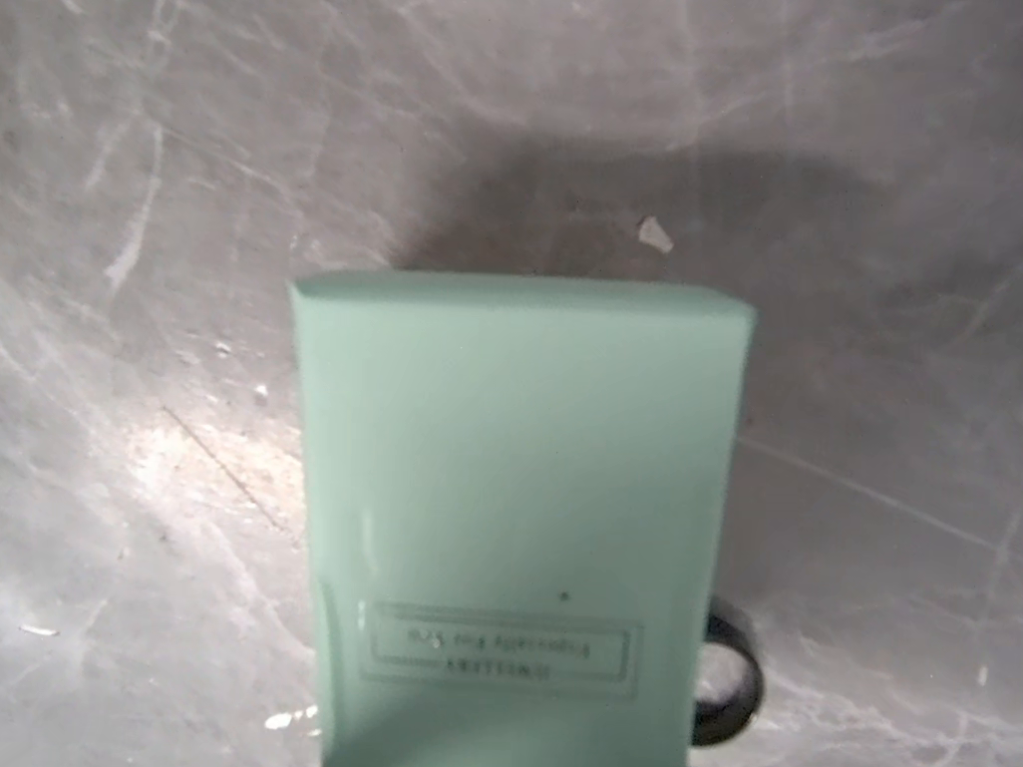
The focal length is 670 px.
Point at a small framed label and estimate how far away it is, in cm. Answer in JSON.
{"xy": [562, 656], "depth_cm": 8.2}
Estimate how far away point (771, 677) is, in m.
0.129
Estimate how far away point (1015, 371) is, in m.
0.110
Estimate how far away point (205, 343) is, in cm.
11.8
